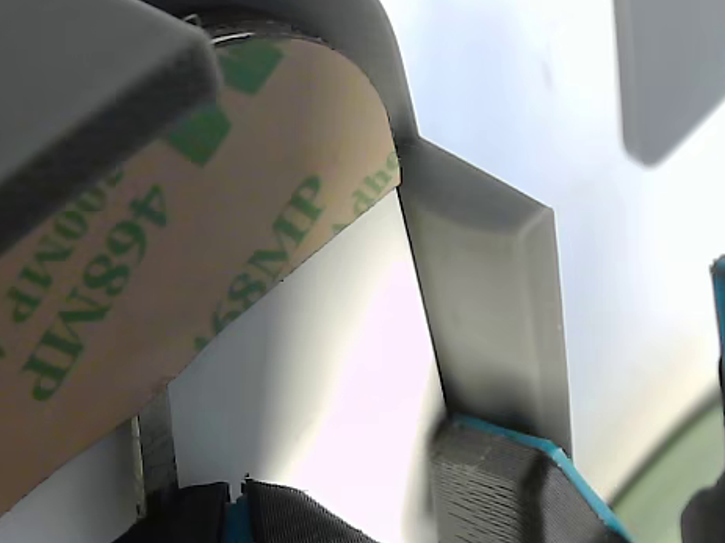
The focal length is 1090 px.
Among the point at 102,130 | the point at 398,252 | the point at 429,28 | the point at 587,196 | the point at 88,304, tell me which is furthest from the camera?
the point at 587,196

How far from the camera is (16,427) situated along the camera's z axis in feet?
0.33

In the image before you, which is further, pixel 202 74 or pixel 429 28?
pixel 429 28

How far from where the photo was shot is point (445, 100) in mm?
282

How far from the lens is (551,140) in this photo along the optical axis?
1.069 ft

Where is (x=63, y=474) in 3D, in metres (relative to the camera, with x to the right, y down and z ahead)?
(-0.031, 0.021, 0.108)

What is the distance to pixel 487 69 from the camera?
28.8cm

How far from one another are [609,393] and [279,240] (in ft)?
1.18

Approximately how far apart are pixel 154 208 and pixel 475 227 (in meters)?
0.04

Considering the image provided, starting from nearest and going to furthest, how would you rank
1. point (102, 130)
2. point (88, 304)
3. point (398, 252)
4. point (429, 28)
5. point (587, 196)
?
point (102, 130), point (88, 304), point (398, 252), point (429, 28), point (587, 196)

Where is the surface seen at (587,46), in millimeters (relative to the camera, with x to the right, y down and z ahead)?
(69, -69, 315)

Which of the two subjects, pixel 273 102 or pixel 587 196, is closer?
pixel 273 102

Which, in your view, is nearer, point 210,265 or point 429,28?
point 210,265

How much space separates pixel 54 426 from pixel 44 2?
0.04 m

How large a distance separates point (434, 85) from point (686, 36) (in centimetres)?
12.8

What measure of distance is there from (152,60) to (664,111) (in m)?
0.32

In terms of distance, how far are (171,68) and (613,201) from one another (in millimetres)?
313

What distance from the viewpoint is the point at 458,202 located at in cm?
12.5

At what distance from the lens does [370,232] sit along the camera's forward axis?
0.12 meters

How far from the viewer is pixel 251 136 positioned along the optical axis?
0.10 meters

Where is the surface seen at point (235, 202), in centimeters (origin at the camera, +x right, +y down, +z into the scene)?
(-1.3, -0.7, 10.7)

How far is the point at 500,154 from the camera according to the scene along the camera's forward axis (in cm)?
31.1

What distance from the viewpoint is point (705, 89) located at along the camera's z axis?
381 millimetres
